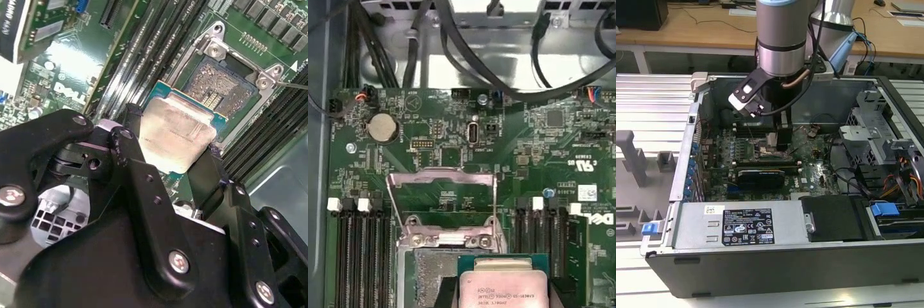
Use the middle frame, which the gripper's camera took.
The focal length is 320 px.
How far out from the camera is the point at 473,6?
0.151 meters

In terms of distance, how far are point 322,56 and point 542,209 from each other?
18.7 cm

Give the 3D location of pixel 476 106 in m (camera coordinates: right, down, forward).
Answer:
(0.010, -0.034, 0.229)

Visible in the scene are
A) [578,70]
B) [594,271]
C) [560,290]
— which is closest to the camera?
[560,290]

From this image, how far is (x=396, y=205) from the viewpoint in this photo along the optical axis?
0.219 meters

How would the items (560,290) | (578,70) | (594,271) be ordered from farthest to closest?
(578,70) > (594,271) > (560,290)

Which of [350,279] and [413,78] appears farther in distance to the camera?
[413,78]

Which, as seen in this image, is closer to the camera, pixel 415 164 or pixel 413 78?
pixel 415 164

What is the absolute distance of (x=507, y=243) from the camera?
215 millimetres

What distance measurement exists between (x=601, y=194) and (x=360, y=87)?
189 mm

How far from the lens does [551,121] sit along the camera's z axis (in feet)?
0.729

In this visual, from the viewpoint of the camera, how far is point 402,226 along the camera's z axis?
22.2 centimetres

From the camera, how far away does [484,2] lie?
15.0 centimetres

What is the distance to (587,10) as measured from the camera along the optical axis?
23.5 centimetres

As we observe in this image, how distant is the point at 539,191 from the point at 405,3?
169mm

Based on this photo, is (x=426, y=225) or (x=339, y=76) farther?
(x=339, y=76)

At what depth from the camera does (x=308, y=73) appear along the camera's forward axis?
0.706 feet

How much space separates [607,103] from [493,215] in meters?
0.114

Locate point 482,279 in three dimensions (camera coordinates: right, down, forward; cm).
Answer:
(1.0, 6.1, 15.0)

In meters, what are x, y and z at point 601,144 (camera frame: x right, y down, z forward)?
(0.099, -0.006, 0.217)

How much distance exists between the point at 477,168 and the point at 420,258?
0.239 feet

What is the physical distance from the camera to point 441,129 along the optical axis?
0.229 meters

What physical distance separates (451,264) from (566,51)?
0.591 feet
